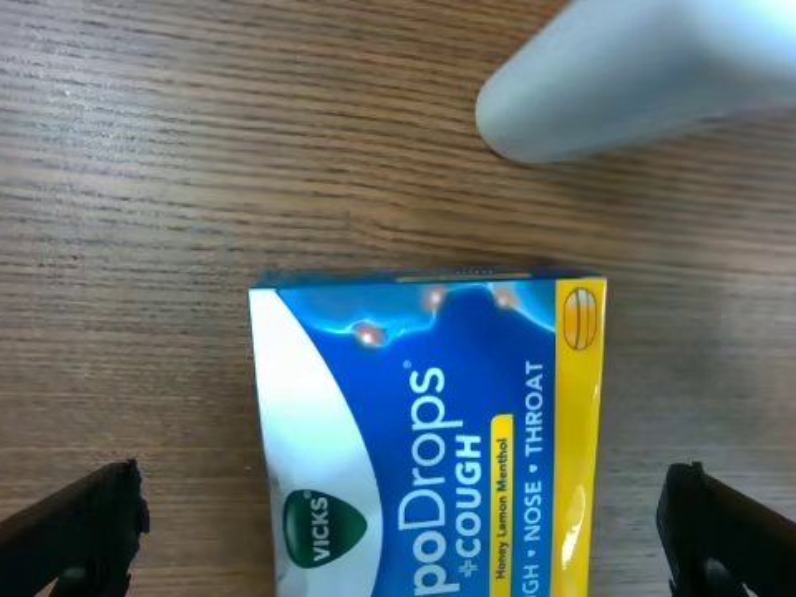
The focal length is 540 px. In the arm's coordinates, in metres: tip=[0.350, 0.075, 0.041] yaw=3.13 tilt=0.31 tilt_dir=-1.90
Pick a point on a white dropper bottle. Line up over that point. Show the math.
White dropper bottle: at (637, 67)
Going straight down, the gripper lands at: (389, 435)
Gap right in the picture ≈ 0.026 m
Gap up in the picture ≈ 0.066 m
Picture right, in the arm's axes = (cos(yaw), sin(yaw)) = (cos(3.13), sin(3.13)) = (-1.000, 0.012)
Picture up, in the arm's axes = (-sin(yaw), cos(yaw)) = (-0.012, -1.000)
Move = gap right · picture right + gap up · picture up = 0.026 · (-1.000, 0.012) + 0.066 · (-0.012, -1.000) = (-0.027, -0.066) m
New position = tip + move = (0.350, 0.075) + (-0.027, -0.066) = (0.323, 0.009) m
Length of the move = √((-0.027)² + (-0.066)²) = 0.071 m
Lined up already (within 0.02 m)? 0.071 ≥ 0.02, so no
